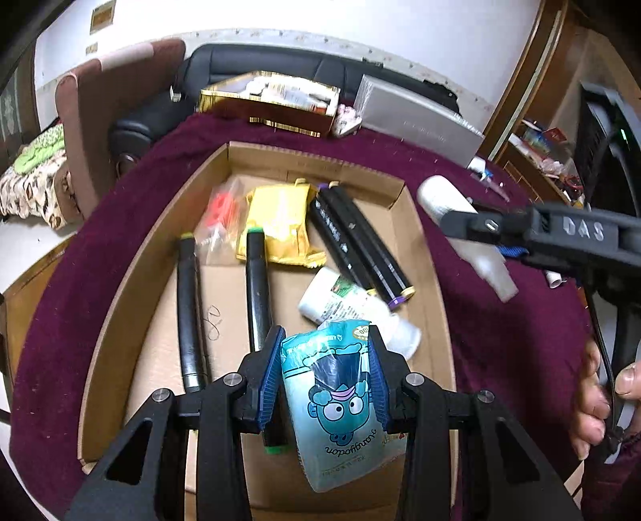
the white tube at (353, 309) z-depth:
140 millimetres
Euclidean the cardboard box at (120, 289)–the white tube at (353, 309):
139 millimetres
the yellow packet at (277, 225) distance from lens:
179 millimetres
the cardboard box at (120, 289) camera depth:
108 millimetres
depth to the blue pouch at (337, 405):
91 millimetres
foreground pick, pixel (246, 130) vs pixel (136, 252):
pixel (136, 252)
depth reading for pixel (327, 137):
360 millimetres
